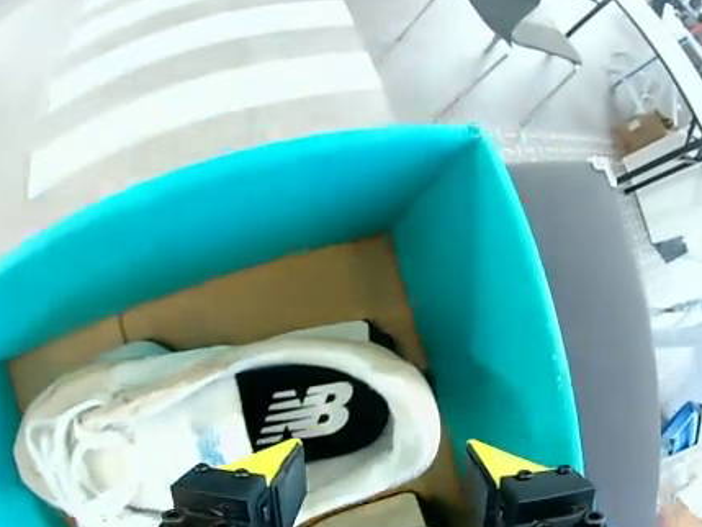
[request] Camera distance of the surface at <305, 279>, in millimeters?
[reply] 237 mm
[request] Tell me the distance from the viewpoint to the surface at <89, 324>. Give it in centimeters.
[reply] 19.9 cm
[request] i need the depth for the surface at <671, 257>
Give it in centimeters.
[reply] 137.6 cm
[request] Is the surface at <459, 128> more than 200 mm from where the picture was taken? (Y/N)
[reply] N
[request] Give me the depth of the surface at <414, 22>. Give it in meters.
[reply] 1.382 m
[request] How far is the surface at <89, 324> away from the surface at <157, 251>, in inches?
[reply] 5.0 in
